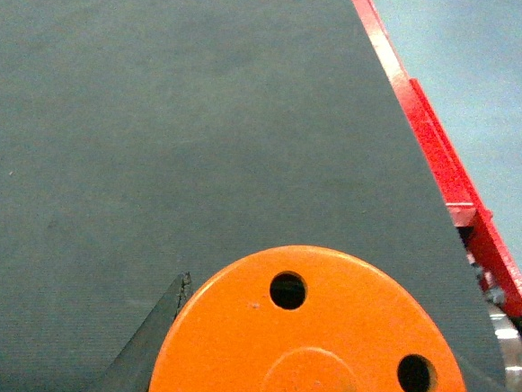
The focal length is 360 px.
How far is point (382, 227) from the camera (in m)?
0.332
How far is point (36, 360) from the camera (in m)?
0.267
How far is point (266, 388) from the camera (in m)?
0.062
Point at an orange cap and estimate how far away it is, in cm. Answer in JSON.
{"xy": [311, 342], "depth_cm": 6.3}
